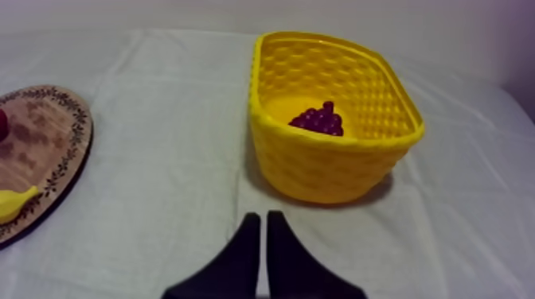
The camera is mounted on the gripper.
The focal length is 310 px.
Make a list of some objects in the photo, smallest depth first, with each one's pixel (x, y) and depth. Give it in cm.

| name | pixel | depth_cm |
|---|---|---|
| brown decorated plate | [47, 145] | 32.9 |
| purple grape bunch | [323, 120] | 36.7 |
| yellow plastic basket | [293, 72] | 43.9 |

